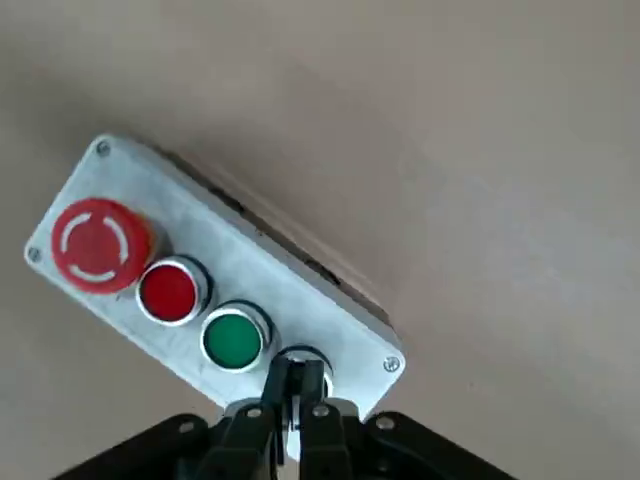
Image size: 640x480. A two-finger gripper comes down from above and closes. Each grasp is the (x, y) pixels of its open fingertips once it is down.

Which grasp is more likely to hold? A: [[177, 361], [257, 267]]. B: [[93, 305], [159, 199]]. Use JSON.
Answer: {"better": "B", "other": "slips"}

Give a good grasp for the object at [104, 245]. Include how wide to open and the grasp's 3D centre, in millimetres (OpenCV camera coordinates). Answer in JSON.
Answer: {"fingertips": [[122, 175], [153, 342]], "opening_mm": 71, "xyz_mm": [-77, 8, 161]}

